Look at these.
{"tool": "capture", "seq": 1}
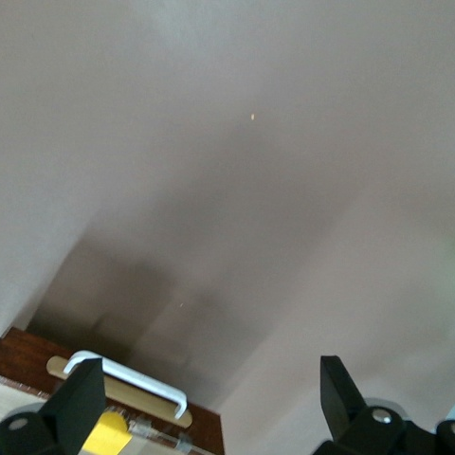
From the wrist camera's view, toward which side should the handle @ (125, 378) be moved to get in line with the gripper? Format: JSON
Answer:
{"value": "right"}
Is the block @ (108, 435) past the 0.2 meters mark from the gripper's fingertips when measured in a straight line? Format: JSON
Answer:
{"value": true}
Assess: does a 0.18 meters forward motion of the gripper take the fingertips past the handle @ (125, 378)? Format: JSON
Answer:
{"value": false}
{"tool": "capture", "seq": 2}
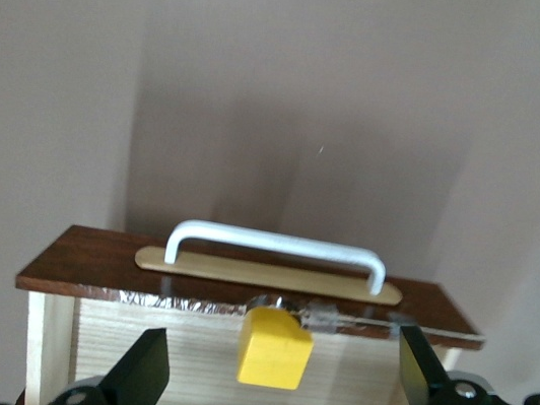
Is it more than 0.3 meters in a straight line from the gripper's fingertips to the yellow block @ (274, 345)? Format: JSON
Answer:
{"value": false}
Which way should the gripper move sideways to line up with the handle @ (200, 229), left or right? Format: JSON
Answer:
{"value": "left"}
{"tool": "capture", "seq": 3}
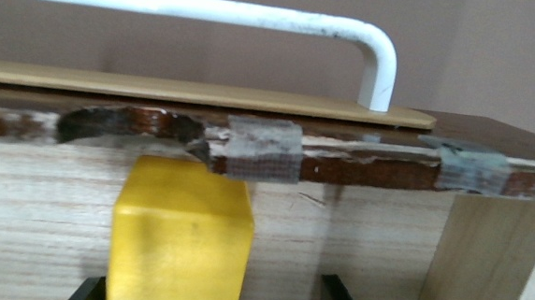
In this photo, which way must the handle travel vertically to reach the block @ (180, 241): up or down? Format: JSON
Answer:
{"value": "down"}
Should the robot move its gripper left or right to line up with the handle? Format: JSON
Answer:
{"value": "left"}
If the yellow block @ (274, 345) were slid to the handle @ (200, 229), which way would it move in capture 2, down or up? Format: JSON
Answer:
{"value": "up"}
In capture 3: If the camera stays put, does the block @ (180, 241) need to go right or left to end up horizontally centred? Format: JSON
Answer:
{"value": "right"}
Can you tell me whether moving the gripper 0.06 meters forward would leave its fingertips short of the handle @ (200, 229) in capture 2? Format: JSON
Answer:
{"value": true}
